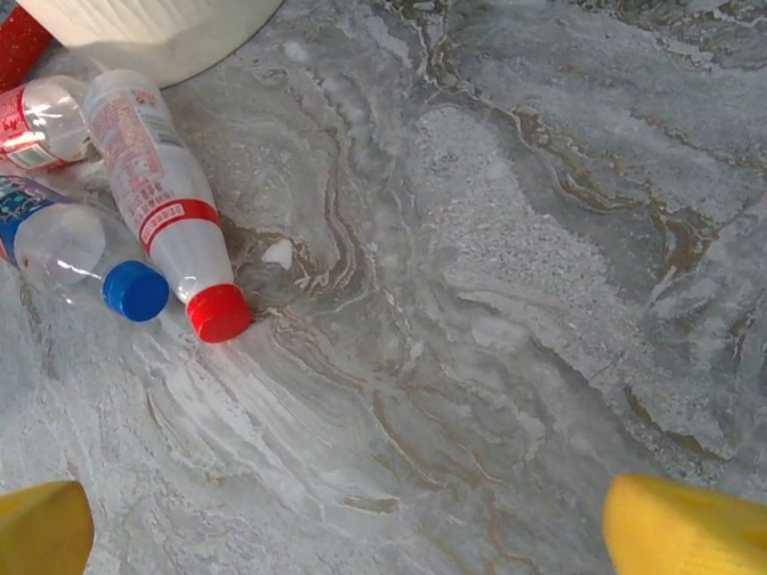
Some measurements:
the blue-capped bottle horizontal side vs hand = Left.
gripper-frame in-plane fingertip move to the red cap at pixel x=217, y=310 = Left 0.064 metres and down 0.042 metres.
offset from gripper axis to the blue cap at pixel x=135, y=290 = Left 0.110 metres and down 0.037 metres.
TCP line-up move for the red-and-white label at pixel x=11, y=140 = Left 0.250 metres and up 0.021 metres.
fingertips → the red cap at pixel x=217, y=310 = 0.185 metres.
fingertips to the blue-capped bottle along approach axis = 0.218 metres.
